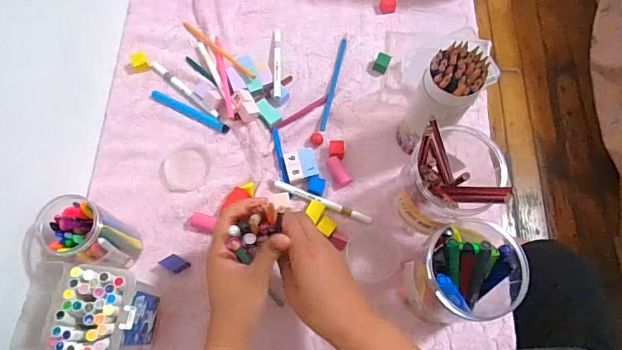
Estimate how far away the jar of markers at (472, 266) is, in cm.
46.6
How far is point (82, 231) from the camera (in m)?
0.452
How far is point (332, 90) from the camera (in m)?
0.618
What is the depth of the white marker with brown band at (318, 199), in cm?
55.7
